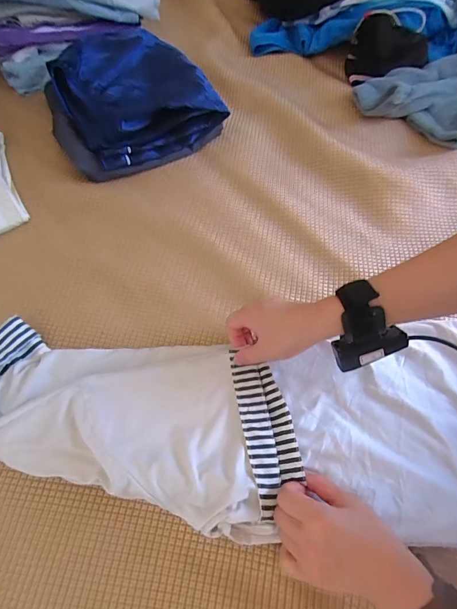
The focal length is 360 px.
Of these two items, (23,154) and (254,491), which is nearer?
(254,491)

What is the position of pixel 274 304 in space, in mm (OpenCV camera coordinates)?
(47, 1, 367)

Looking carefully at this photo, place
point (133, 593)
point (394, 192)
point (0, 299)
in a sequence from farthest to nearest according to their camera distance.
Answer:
point (394, 192) > point (0, 299) > point (133, 593)

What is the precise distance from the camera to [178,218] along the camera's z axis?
0.532m

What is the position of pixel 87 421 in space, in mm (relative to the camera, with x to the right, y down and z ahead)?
(-139, 117, 346)

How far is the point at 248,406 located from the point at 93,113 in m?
0.513

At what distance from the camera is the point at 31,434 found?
34.9 cm

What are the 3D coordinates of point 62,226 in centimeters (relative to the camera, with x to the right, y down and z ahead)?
(-23.9, -11.0, 52.1)

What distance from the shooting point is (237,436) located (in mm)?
360

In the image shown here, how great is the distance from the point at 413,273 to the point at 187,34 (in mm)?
723

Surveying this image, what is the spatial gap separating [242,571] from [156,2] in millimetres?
920

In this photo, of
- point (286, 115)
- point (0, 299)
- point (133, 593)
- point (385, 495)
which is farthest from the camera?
point (286, 115)

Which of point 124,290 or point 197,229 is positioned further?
point 197,229

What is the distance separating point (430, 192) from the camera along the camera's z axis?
553mm

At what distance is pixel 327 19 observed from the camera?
0.726 m

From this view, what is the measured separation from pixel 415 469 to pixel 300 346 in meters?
0.181

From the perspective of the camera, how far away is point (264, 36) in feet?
2.493

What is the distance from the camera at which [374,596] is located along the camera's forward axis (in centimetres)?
28.3

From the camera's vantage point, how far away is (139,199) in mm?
542

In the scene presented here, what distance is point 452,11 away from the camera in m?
0.666

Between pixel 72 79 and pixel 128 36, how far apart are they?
0.473 ft

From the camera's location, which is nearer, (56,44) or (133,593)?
(133,593)

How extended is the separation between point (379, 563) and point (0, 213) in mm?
602
